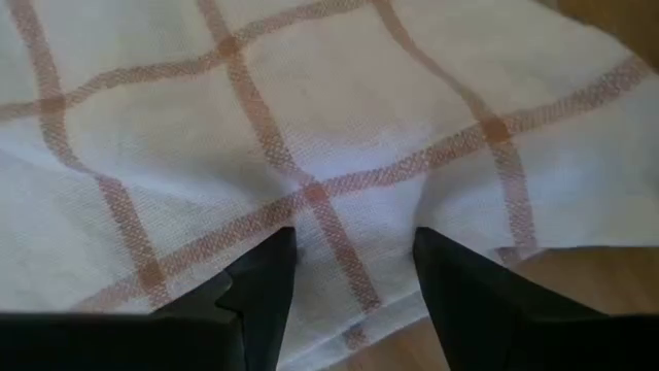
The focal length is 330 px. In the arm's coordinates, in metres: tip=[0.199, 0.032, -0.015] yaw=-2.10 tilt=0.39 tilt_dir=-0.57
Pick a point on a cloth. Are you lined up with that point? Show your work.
Cloth: pixel (216, 120)
Where the gripper would land: (361, 243)
Error right in the picture ≈ -0.047 m
Error up in the picture ≈ 0.039 m
Picture right, in the arm's axes = (cos(yaw), sin(yaw)) = (cos(-2.10), sin(-2.10)) = (-0.505, -0.863)
Picture up, in the arm's axes = (-sin(yaw), cos(yaw)) = (0.863, -0.505)
Move = error right × picture right + error up × picture up = -0.047 × (-0.505, -0.863) + 0.039 × (0.863, -0.505) = (0.057, 0.021) m
Goal = tip + move = (0.199, 0.032) + (0.057, 0.021) = (0.256, 0.053) m
Distance to move = √(0.057² + 0.021²) = 0.061 m
Lined up (within 0.02 m)? 0.061 ≥ 0.02, so no
